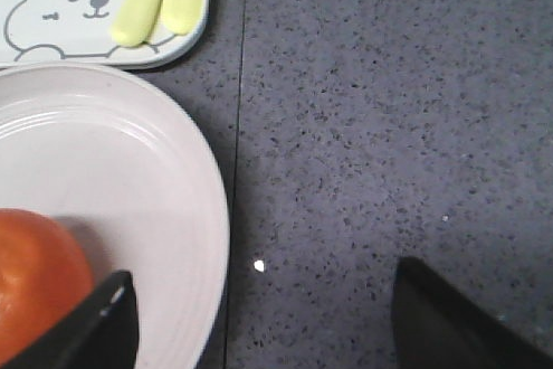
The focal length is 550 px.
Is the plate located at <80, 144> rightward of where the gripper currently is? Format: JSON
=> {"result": false}
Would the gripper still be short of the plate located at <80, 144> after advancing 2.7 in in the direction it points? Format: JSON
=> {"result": true}
